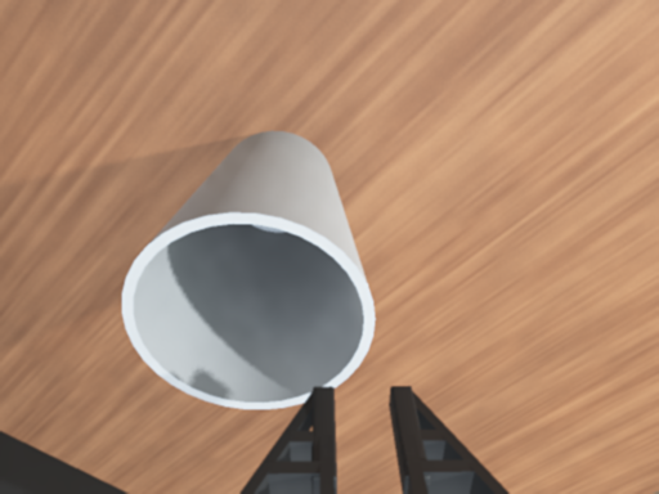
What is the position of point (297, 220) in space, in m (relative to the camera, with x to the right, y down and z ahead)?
(-0.008, -0.007, 0.129)

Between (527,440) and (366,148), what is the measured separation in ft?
0.729

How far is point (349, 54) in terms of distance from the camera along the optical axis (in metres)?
0.196

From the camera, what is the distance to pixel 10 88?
0.202m

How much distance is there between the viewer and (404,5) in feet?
0.613

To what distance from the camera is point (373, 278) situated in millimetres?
252

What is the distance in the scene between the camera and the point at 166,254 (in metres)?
0.159

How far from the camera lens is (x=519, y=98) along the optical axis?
0.205 metres

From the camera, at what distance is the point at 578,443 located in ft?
1.046

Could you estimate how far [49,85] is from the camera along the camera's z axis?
0.661ft

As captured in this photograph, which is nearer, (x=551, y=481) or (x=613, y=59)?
(x=613, y=59)

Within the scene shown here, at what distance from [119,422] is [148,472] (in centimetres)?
5.0

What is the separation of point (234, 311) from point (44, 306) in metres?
0.133

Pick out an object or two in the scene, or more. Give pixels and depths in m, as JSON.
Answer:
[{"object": "cup", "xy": [254, 282], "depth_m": 0.204}]

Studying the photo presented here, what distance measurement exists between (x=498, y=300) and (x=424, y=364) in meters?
0.057

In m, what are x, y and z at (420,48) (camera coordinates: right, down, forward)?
(0.035, -0.077, 0.195)

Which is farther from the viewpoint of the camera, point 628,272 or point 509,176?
point 628,272

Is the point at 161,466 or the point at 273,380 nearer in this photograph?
the point at 273,380
